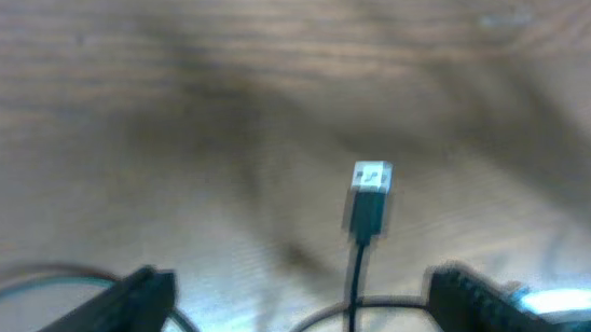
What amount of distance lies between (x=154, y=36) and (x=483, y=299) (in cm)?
25.5

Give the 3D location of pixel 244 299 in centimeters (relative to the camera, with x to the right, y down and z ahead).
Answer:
(-3.4, 8.8, 23.4)

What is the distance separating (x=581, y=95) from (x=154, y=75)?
0.447 meters

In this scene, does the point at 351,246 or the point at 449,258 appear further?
the point at 449,258

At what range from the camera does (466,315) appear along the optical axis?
0.077 meters

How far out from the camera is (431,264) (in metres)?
0.283

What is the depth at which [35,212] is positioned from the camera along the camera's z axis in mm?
208

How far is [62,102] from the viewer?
22.2 cm

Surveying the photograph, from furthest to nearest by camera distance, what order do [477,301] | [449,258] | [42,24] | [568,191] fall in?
[568,191]
[449,258]
[42,24]
[477,301]

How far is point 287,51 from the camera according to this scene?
27.9 cm

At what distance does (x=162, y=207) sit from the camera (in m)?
0.229

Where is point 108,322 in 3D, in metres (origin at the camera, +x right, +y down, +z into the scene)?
(-0.034, 0.029, 0.065)

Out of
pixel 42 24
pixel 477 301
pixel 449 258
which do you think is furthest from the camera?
pixel 449 258

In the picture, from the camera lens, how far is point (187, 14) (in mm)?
258

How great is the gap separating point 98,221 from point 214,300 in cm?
8.7

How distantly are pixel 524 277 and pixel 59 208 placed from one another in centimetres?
36.9

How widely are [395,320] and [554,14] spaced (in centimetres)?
39.8

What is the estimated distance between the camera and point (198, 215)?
0.235 meters

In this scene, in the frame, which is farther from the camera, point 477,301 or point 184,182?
point 184,182

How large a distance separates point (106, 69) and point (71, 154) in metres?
0.061

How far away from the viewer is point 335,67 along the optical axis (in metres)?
0.290

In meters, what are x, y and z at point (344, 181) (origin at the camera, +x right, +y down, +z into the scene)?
(0.038, 0.012, 0.273)
